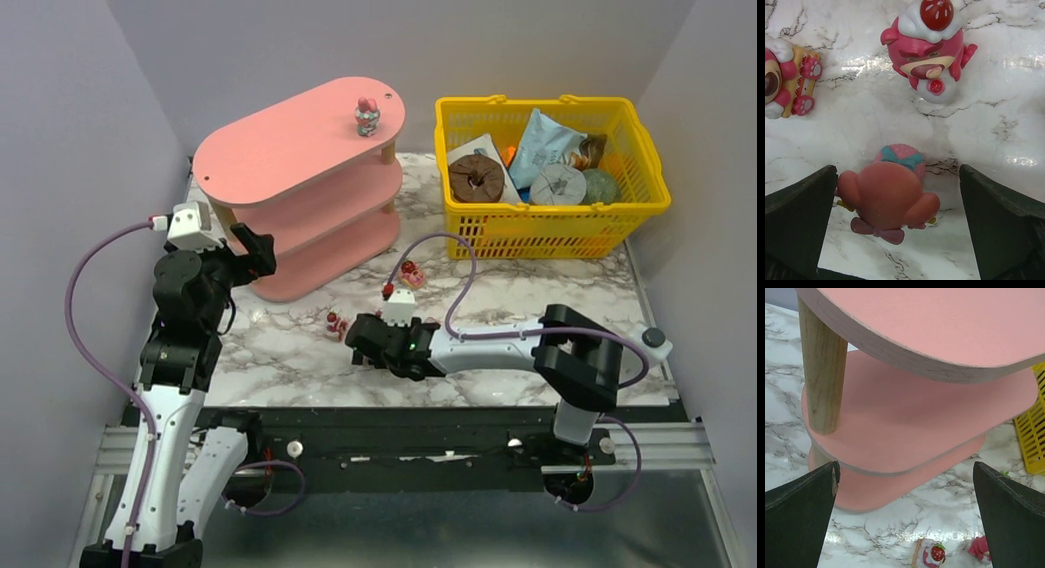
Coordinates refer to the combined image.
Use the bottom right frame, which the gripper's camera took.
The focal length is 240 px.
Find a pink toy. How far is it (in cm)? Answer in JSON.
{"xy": [980, 549], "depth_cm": 41.2}
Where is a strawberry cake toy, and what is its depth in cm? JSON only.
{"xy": [929, 556], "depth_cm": 35.9}
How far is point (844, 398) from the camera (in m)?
0.279
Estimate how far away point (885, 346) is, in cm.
11.1
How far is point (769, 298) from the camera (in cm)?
56.5
